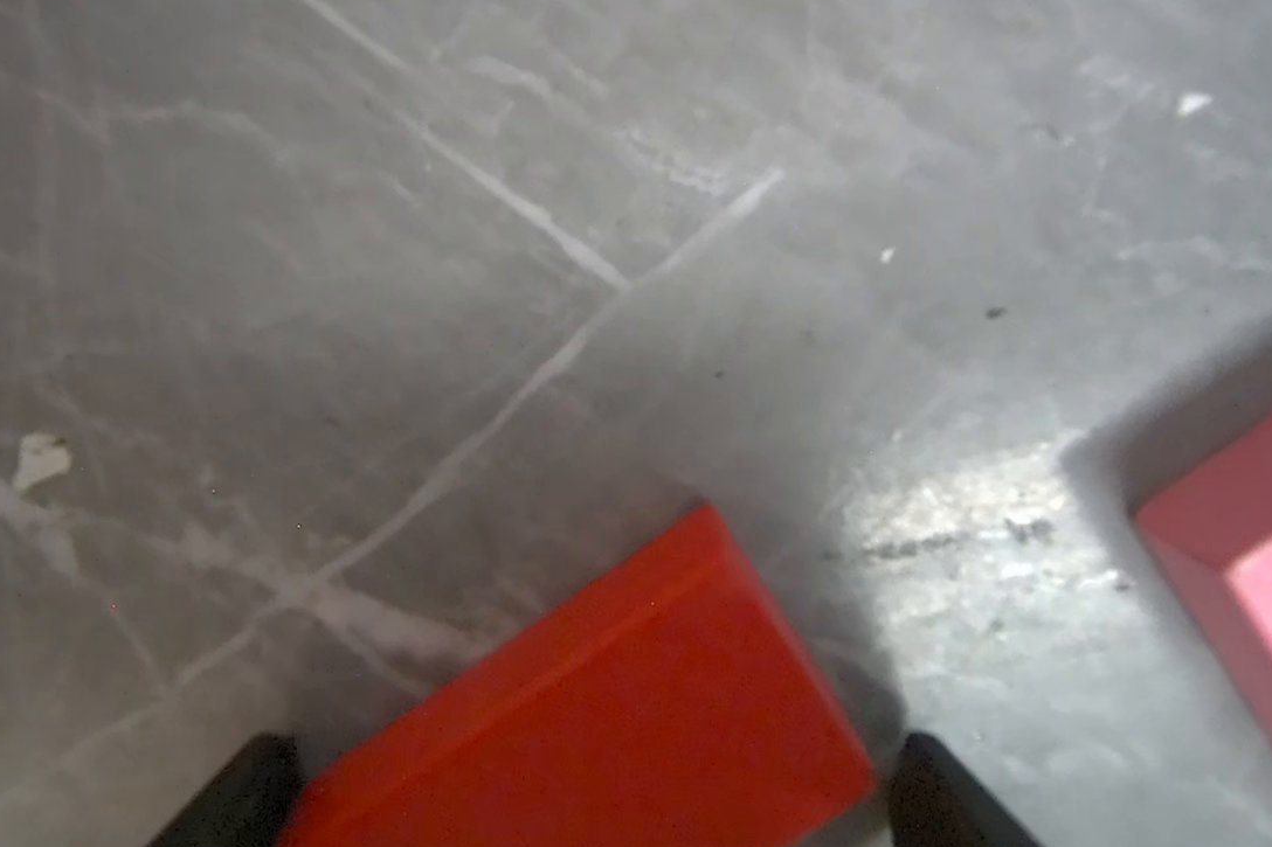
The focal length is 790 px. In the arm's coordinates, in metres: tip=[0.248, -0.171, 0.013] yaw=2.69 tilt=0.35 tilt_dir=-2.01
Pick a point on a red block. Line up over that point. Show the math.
Red block: pixel (569, 773)
Where the gripper would land: (590, 787)
Offset right in the image ≈ -0.002 m
Offset up in the image ≈ 0.010 m
Image right, in the arm's axes = (cos(yaw), sin(yaw)) = (cos(2.69), sin(2.69)) = (-0.900, 0.436)
Image up, in the arm's axes = (-sin(yaw), cos(yaw)) = (-0.436, -0.900)
Move = offset right × image right + offset up × image up = -0.002 × (-0.900, 0.436) + 0.010 × (-0.436, -0.900) = (-0.003, -0.010) m
Target = tip + move = (0.248, -0.171) + (-0.003, -0.010) = (0.245, -0.181) m
Distance to move = √((-0.003)² + (-0.010)²) = 0.010 m
Lined up to begin with (within 0.02 m)? 0.010 < 0.02, so yes
